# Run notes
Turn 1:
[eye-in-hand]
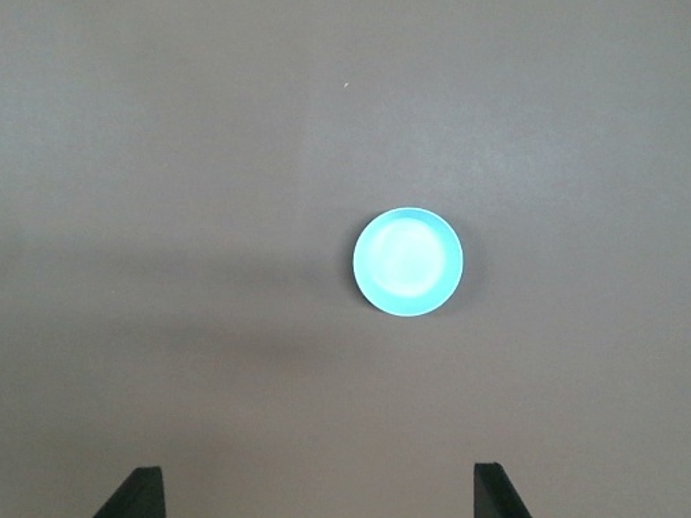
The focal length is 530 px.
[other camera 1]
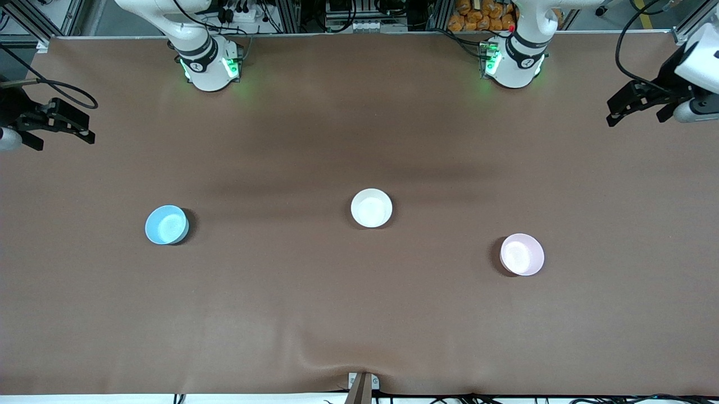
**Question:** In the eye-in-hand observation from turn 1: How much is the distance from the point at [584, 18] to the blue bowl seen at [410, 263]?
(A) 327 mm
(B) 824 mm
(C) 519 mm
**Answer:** (A) 327 mm

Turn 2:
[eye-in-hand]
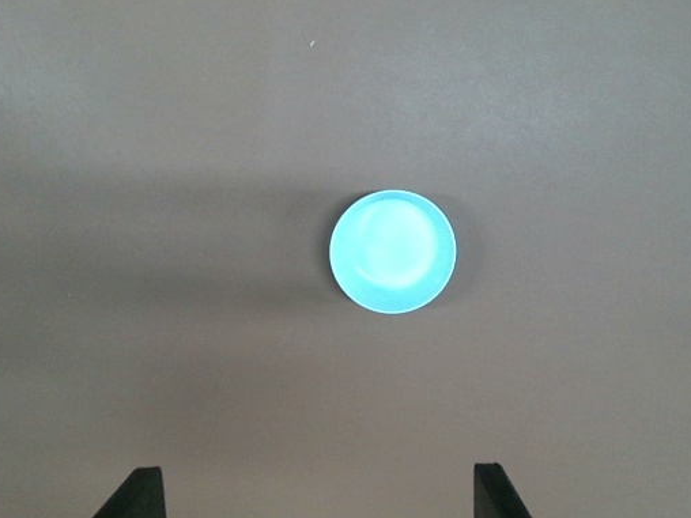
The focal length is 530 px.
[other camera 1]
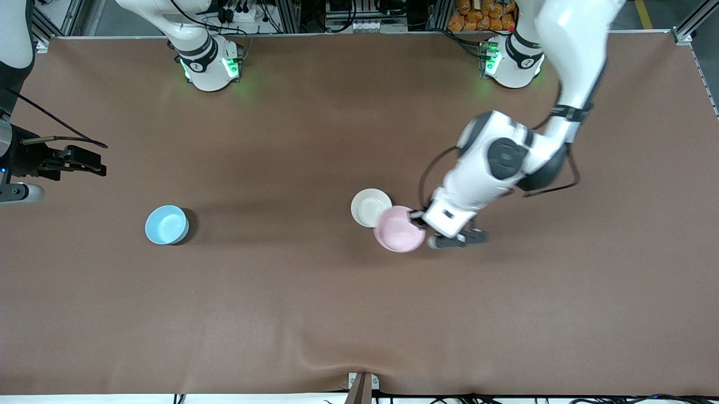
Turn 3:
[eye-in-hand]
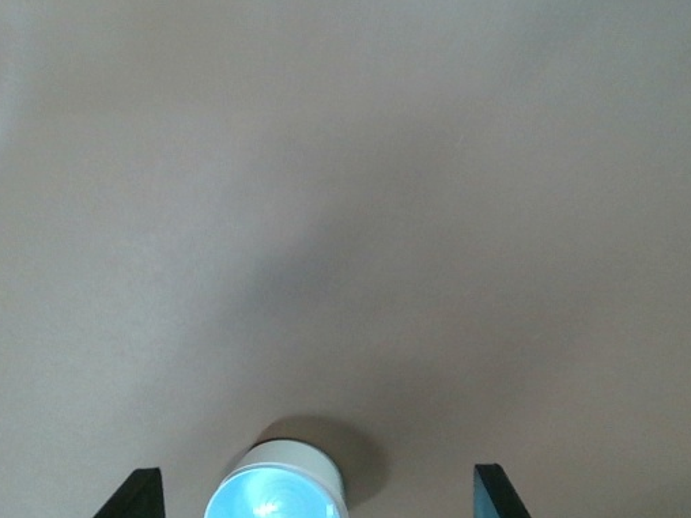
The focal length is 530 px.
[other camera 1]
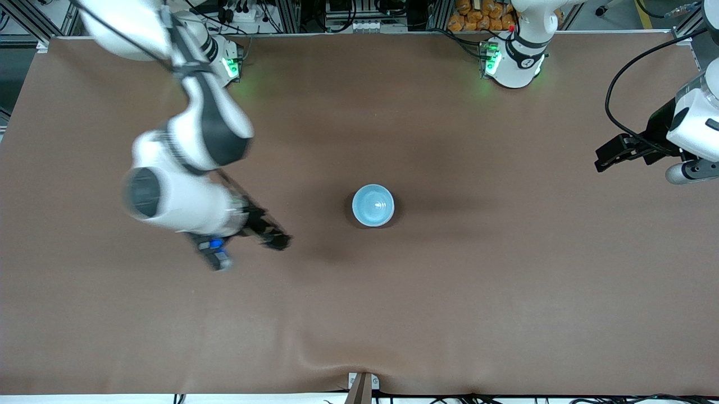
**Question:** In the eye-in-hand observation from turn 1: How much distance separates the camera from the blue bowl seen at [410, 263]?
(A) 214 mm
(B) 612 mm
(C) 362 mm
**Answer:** (B) 612 mm

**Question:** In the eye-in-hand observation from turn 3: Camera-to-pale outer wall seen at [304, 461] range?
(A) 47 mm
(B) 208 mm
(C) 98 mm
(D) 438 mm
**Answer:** (D) 438 mm

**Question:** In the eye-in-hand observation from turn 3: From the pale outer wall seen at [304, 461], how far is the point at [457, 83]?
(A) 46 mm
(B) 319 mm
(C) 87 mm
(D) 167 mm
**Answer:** (B) 319 mm

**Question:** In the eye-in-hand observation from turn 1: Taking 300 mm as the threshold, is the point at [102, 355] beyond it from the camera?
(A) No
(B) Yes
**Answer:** (B) Yes

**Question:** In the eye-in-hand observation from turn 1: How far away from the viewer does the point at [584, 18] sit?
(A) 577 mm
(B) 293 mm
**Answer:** (A) 577 mm

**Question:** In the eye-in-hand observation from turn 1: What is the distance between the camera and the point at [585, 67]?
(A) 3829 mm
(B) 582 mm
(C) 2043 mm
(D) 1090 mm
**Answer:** (B) 582 mm

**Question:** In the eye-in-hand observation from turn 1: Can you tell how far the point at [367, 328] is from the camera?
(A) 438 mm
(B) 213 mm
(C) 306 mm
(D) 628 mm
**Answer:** (D) 628 mm

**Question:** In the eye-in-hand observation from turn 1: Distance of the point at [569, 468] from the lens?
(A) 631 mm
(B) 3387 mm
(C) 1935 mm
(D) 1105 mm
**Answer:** (A) 631 mm

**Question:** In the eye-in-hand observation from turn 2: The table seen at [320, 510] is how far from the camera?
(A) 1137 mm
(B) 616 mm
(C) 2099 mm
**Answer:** (B) 616 mm

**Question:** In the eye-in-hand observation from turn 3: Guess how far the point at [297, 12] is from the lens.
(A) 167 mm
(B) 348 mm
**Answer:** (B) 348 mm

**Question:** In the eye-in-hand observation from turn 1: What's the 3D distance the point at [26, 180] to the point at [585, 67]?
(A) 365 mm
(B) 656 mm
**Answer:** (B) 656 mm

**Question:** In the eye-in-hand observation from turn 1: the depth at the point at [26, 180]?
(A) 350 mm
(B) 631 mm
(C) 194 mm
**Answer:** (B) 631 mm

